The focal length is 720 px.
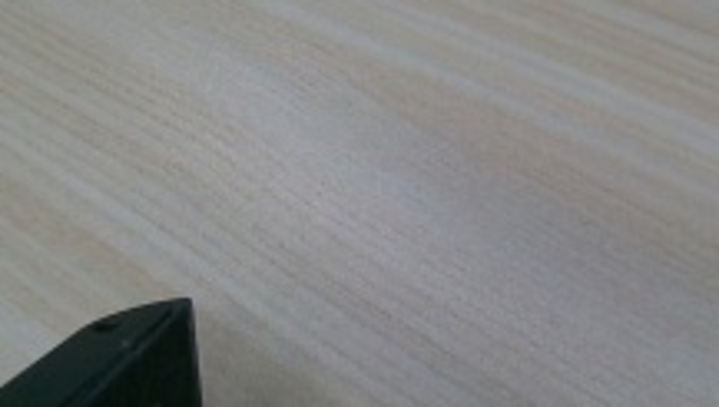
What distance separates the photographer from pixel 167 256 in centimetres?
11.9

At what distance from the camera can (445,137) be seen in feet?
0.407

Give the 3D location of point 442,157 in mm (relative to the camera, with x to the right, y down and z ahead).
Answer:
(14, -8, 122)

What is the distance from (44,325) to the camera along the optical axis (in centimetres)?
11.5

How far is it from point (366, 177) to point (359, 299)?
0.022 metres

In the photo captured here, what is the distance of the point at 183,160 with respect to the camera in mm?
128

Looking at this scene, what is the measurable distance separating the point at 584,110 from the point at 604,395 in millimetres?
51

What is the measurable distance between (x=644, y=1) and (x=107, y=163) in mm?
102

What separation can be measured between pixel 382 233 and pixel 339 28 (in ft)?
0.148

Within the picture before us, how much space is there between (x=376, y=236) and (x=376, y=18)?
0.155 ft

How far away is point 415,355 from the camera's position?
104 mm

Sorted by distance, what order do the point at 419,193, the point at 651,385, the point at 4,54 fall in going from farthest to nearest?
the point at 4,54
the point at 419,193
the point at 651,385

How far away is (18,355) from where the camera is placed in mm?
113

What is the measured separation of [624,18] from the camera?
0.133 metres

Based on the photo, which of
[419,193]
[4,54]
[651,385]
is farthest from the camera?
[4,54]

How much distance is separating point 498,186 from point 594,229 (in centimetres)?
1.7

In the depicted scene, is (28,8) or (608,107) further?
(28,8)

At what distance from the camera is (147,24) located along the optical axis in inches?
5.75

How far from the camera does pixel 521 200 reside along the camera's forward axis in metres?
0.116

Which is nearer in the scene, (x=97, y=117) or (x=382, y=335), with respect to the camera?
(x=382, y=335)

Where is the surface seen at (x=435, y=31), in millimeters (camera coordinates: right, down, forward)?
(15, -32, 137)

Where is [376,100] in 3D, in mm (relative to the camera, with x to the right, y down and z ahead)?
(3, -18, 130)

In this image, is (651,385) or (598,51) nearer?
(651,385)
